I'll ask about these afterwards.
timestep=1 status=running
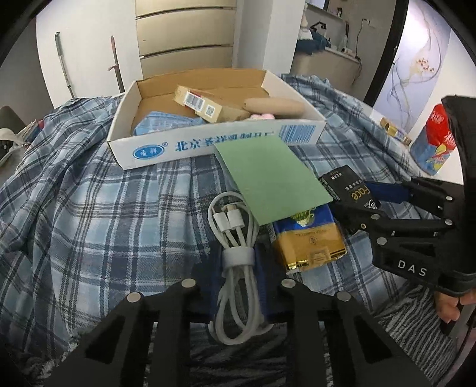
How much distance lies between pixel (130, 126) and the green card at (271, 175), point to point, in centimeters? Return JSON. {"result_cm": 19.8}
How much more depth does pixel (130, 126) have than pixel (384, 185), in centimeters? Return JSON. {"result_cm": 6.2}
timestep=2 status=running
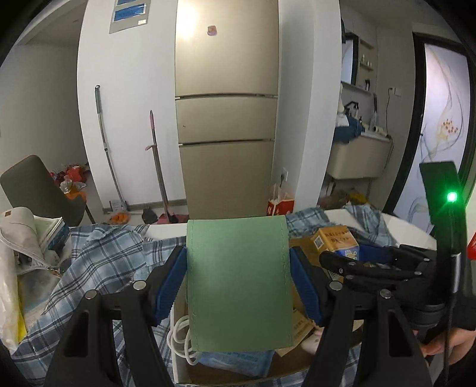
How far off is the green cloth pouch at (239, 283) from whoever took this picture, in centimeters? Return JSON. {"result_cm": 10.4}
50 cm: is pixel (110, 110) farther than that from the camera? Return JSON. {"result": true}
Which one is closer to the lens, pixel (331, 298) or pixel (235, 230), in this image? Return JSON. {"result": "pixel (331, 298)"}
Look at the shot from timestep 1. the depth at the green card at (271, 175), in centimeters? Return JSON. {"result_cm": 14.1}
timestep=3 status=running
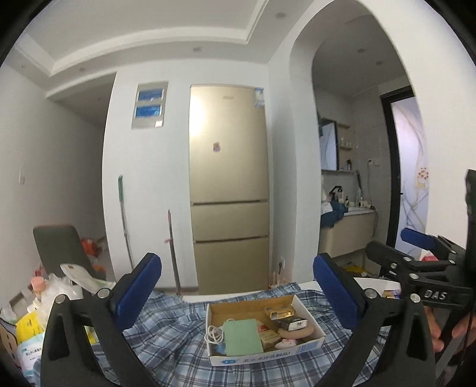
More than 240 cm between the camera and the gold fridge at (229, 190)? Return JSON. {"result": false}
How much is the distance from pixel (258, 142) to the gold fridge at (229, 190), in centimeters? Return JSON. {"result_cm": 38.0}
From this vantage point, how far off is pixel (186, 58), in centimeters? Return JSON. {"result_cm": 146.2}
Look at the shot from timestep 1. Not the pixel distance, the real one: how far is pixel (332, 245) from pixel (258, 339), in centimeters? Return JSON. {"result_cm": 8.4}
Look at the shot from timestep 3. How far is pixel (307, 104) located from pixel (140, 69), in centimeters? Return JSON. {"result_cm": 173.4}
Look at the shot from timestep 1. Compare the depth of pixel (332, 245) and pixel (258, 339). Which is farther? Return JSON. {"result": "pixel (332, 245)"}
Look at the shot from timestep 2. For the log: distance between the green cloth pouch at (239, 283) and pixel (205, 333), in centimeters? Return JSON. {"result_cm": 4.4}
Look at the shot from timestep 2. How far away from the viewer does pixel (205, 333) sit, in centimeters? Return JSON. {"result_cm": 9.5}
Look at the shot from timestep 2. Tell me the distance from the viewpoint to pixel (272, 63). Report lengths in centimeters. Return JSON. {"result_cm": 72.2}
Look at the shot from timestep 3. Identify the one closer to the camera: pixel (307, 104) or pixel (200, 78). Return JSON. {"result": "pixel (307, 104)"}
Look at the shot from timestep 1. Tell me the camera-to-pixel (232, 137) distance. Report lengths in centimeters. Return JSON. {"result_cm": 17.2}
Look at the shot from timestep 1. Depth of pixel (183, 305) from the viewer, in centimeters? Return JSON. {"result_cm": 6.3}
